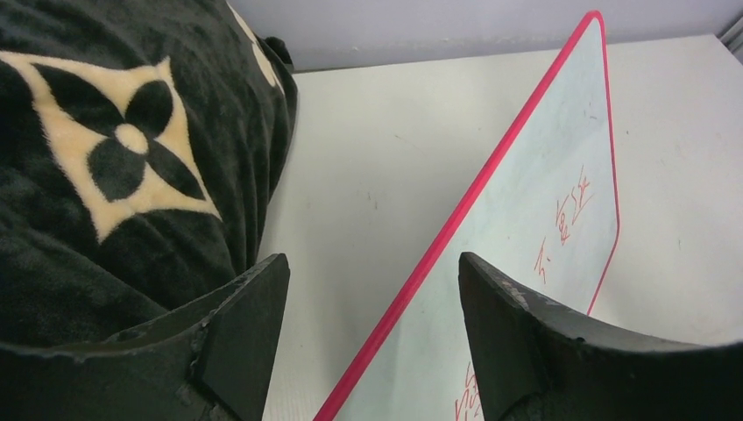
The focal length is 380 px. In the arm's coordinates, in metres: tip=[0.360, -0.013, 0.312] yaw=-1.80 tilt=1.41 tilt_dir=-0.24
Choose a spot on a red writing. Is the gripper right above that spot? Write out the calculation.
Red writing: pixel (465, 403)
Spot straight below the gripper: (358, 366)
Error right in the image ~ 0.067 m
Error up in the image ~ -0.045 m
Image right, in the arm's axes = (cos(yaw), sin(yaw)) = (cos(-1.80), sin(-1.80)) = (-0.227, -0.974)
Image up, in the arm's axes = (-sin(yaw), cos(yaw)) = (0.974, -0.227)
Move = error right * image right + error up * image up = 0.067 * (-0.227, -0.974) + (-0.045) * (0.974, -0.227) = (-0.059, -0.055) m
Target = tip + move = (0.360, -0.013) + (-0.059, -0.055) = (0.301, -0.068) m
Distance to move = sqrt((-0.059)**2 + (-0.055)**2) = 0.081 m
Lined up (within 0.02 m)? 0.081 >= 0.02, so no
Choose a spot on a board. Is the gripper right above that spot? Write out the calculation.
Board: pixel (534, 217)
Spot straight below the gripper: (358, 366)
Error right in the image ~ 0.125 m
Error up in the image ~ 0.075 m
Image right, in the arm's axes = (cos(yaw), sin(yaw)) = (cos(-1.80), sin(-1.80)) = (-0.227, -0.974)
Image up, in the arm's axes = (-sin(yaw), cos(yaw)) = (0.974, -0.227)
Move = error right * image right + error up * image up = 0.125 * (-0.227, -0.974) + 0.075 * (0.974, -0.227) = (0.045, -0.139) m
Target = tip + move = (0.360, -0.013) + (0.045, -0.139) = (0.405, -0.152) m
Distance to move = sqrt(0.045**2 + (-0.139)**2) = 0.146 m
Lined up (within 0.02 m)? 0.146 >= 0.02, so no
